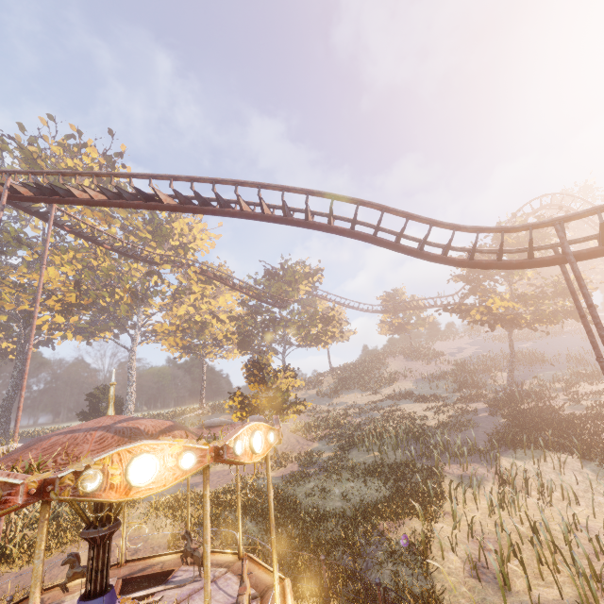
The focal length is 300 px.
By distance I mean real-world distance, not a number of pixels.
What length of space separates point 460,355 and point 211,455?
51.0m

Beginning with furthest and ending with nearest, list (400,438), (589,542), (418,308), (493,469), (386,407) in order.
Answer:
(418,308) → (386,407) → (400,438) → (493,469) → (589,542)

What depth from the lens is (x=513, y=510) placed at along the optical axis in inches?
490

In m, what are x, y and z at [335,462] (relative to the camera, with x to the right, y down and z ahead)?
(2.12, 10.17, 19.09)

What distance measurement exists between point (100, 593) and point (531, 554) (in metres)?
11.4

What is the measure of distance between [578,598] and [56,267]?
44.9 m

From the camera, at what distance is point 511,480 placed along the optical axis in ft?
45.7

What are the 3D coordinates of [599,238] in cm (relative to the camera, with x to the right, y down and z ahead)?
(904, -193, 916)

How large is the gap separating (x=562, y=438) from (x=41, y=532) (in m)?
22.9

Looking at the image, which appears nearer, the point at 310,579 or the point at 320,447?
the point at 310,579

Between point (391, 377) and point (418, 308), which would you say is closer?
point (391, 377)

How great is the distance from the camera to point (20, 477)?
11.2 ft

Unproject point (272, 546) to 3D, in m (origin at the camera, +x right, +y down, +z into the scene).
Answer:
(-0.57, 4.73, 5.83)

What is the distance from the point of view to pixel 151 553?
37.3 feet

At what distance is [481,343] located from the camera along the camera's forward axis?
52.9 m

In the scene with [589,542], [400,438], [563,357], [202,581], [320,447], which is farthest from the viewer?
[563,357]

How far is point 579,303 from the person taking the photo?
991cm

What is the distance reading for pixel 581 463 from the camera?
570 inches

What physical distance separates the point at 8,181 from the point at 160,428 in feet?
50.1

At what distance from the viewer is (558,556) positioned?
28.5 ft

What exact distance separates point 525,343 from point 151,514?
5387cm

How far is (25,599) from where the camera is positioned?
7.85m

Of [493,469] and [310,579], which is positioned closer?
[310,579]
